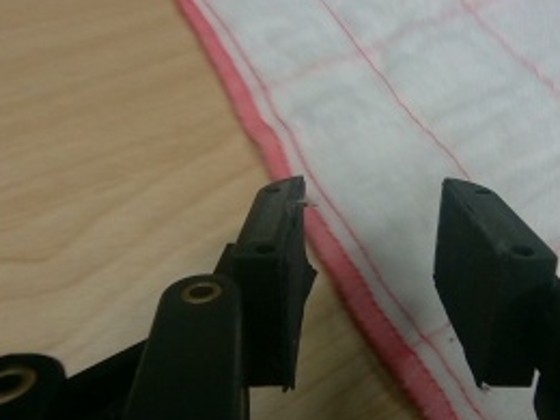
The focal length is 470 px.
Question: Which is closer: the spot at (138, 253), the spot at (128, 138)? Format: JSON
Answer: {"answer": "spot at (138, 253)"}

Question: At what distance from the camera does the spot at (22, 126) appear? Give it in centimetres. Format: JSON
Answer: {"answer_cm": 16.1}

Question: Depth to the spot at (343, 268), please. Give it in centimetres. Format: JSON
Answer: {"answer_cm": 12.4}

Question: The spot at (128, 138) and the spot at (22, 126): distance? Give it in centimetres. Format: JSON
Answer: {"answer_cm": 3.7}

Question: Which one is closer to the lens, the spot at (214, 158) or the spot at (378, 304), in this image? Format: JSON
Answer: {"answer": "spot at (378, 304)"}

